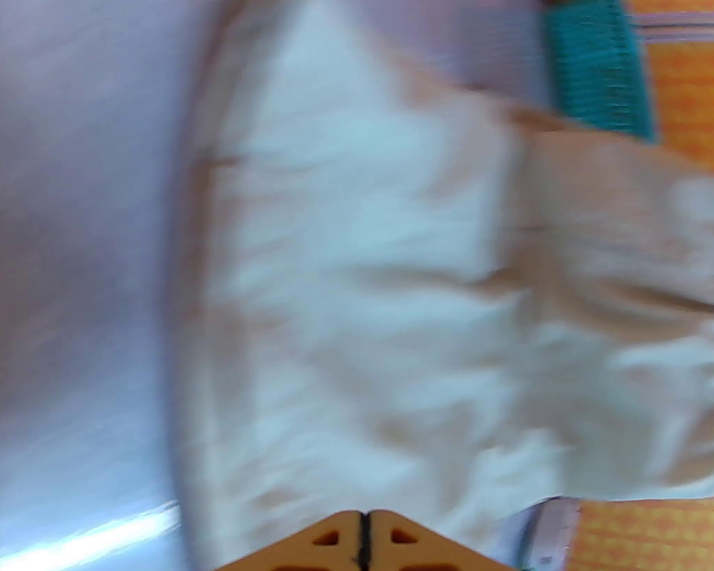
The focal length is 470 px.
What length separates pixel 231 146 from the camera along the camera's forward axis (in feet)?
0.468

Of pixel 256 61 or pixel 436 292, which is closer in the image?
pixel 256 61

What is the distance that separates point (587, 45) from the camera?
0.414m

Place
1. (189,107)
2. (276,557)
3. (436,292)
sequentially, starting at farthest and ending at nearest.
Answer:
(436,292), (189,107), (276,557)

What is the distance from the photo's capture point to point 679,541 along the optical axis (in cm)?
52.7

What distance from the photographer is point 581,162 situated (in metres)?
0.235

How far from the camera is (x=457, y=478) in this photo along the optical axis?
0.788ft

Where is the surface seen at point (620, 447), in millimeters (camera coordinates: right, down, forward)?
(157, 96, 231)

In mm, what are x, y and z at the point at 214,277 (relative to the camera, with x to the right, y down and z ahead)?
(-45, -2, 144)

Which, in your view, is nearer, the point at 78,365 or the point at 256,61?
the point at 78,365

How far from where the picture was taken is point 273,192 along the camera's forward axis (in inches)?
6.09

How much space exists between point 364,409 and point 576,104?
0.425 metres

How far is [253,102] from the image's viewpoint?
0.460ft

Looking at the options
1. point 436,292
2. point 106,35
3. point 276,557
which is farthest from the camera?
point 436,292

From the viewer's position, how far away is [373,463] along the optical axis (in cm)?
19.2

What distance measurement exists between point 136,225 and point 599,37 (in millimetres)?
499

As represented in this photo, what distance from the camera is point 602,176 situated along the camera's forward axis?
0.748 ft

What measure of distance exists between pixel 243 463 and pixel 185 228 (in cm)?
8.2

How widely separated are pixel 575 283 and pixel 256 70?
7.89 inches

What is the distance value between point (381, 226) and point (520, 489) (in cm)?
20.8

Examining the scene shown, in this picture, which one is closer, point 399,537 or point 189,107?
point 399,537

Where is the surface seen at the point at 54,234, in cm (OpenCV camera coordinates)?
(-8.1, -1.4, 10.4)

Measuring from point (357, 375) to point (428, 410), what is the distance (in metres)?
0.056
